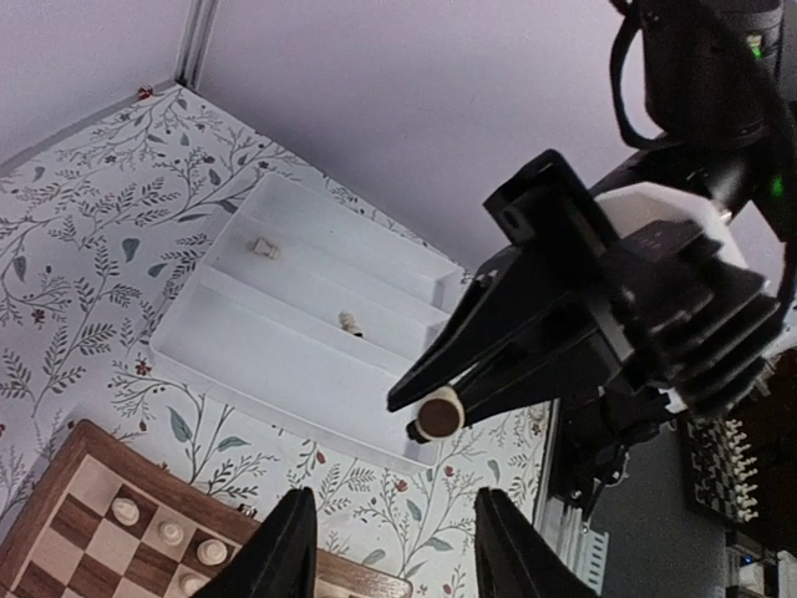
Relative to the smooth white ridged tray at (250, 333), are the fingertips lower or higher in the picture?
In the picture, the fingertips appear lower than the smooth white ridged tray at (250, 333).
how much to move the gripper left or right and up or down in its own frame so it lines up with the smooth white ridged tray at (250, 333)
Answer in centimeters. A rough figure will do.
You'd move 14 centimeters to the left and 11 centimeters down.
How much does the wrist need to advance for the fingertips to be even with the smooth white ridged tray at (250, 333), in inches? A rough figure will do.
10 inches from the fingertips.
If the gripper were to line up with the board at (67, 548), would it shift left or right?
I'm going with left.
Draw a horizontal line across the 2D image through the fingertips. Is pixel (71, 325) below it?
No.
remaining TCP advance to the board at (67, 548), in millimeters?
The board at (67, 548) is 34 millimeters ahead.
